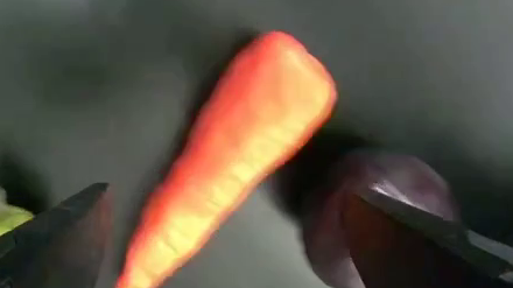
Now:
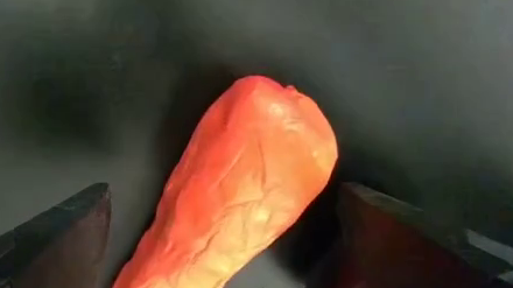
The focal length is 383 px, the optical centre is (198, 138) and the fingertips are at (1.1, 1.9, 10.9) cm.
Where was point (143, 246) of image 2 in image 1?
[179, 164]
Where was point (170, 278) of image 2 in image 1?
[204, 183]
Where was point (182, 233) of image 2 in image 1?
[216, 146]
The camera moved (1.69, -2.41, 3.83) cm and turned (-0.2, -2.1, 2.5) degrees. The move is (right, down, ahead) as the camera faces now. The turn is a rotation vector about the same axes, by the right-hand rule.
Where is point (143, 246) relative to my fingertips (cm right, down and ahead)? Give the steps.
Same point in image 1: (179, 164)
Lens distortion: small
With the camera's turn undone = (179, 164) rotated by (0.2, 2.1, -2.5) degrees = (194, 163)
Disparity in y = 163 − 246 = -83 px
Pixels from centre = 163 − 138 = 25 px
Depth = (focal length × move down − pixels from centre × move ahead) ÷ disparity = (383 × (-2.41) − 25 × 3.83) ÷ (-83) = (-923.03 − 95.75) ÷ (-83) = -1018.78 ÷ (-83) = 12.3 cm
Right of the camera = (x − centre x) × depth ÷ focal length = (143 − 198) × 12.3 ÷ 383 = -1.8 cm
Down from the camera = (y − centre y) × depth ÷ focal length = (246 − 138) × 12.3 ÷ 383 = 3.5 cm
From the fingertips = (right, down, depth) − fingertips = (-1.8, 3.5, 12.3) − (1.1, 1.9, 10.9) = (-2.9, 1.6, 1.4) cm
Between the fingers? no
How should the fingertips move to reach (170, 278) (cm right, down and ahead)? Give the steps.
Same point in image 1: (204, 183)
Lens distortion: small
With the camera's turn undone = (204, 183) rotated by (0.2, 2.1, -2.5) degrees = (220, 181)
Disparity in y = 181 − 278 = -97 px
Pixels from centre = 181 − 138 = 43 px
Depth = (focal length × move down − pixels from centre × move ahead) ÷ disparity = (383 × (-2.41) − 43 × 3.83) ÷ (-97) = (-923.03 − 164.69) ÷ (-97) = -1087.72 ÷ (-97) = 11.2 cm
Right of the camera = (x − centre x) × depth ÷ focal length = (170 − 198) × 11.2 ÷ 383 = -0.8 cm
Down from the camera = (y − centre y) × depth ÷ focal length = (278 − 138) × 11.2 ÷ 383 = 4.1 cm
From the fingertips = (right, down, depth) − fingertips = (-0.8, 4.1, 11.2) − (1.1, 1.9, 10.9) = (-1.9, 2.2, 0.3) cm
Between the fingers? no
